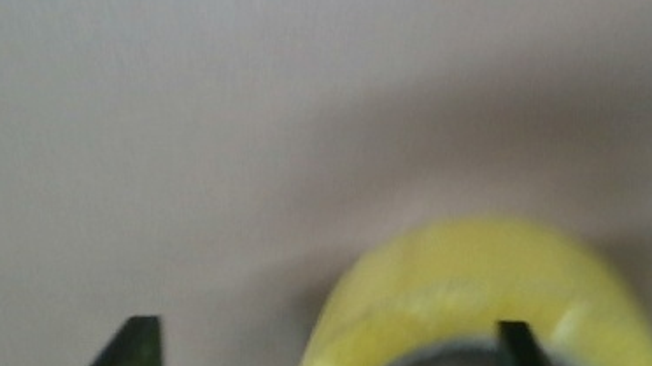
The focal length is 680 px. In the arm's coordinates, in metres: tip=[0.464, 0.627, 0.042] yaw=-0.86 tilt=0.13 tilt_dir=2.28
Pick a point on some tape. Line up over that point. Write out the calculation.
Tape: pixel (428, 293)
Where the gripper would land: (341, 328)
Offset right in the image: about 0.023 m
Offset up in the image: about 0.011 m
Image right, in the arm's axes = (cos(yaw), sin(yaw)) = (cos(-0.86), sin(-0.86)) = (0.652, -0.758)
Image up, in the arm's axes = (-sin(yaw), cos(yaw)) = (0.758, 0.652)
Move = offset right * image right + offset up * image up = 0.023 * (0.652, -0.758) + 0.011 * (0.758, 0.652) = (0.023, -0.010) m
New position = tip + move = (0.464, 0.627) + (0.023, -0.010) = (0.487, 0.617) m
Distance to move = sqrt(0.023^2 + (-0.010)^2) = 0.025 m
Already lined up (within 0.02 m)? 0.025 >= 0.02, so no
